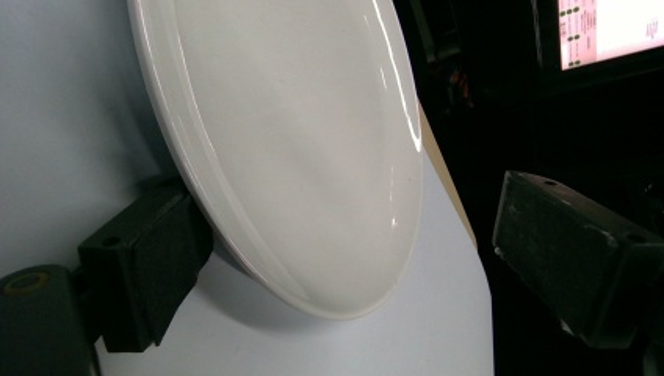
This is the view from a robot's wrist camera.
Along the viewing direction, how far away is the spot at (218, 118)? Report lengths in millimeters. Digits only.
Answer:
106
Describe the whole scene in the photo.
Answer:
A glossy white plate sits over a pale surface, seen from close up between two dark gripper fingers. The right side of the background is very dark, with part of a lit screen showing in the top right corner.
From this vantage point, how far off is the lit screen @ (608, 30)? Report lengths in millimeters. Digits only.
Answer:
991
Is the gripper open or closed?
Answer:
It is open.
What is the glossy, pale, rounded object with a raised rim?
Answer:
It is a white plate.
